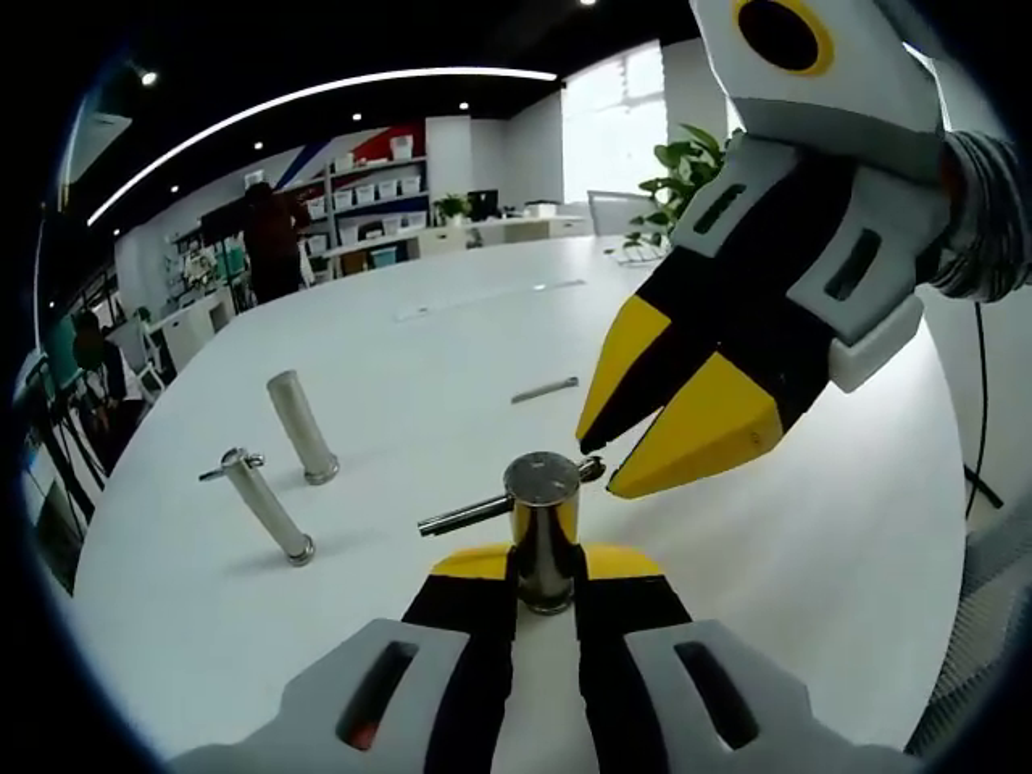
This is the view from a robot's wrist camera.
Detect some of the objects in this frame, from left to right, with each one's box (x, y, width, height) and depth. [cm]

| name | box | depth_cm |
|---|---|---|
| grey shelving unit | [281, 155, 150, 95] | 370.4 |
| white storage bin | [306, 234, 21, 22] | 374.4 |
| white desk | [321, 216, 266, 45] | 352.8 |
| white storage bin | [334, 189, 21, 22] | 363.2 |
| white storage bin | [339, 226, 19, 19] | 391.3 |
| white storage bin | [355, 184, 22, 21] | 374.8 |
| white storage bin | [377, 179, 21, 21] | 386.7 |
| white storage bin | [390, 135, 24, 25] | 368.6 |
| white storage bin | [403, 211, 24, 20] | 424.3 |
| green potted plant | [434, 194, 37, 32] | 283.1 |
| black computer monitor | [468, 190, 30, 31] | 318.2 |
| green potted plant | [622, 124, 104, 124] | 60.4 |

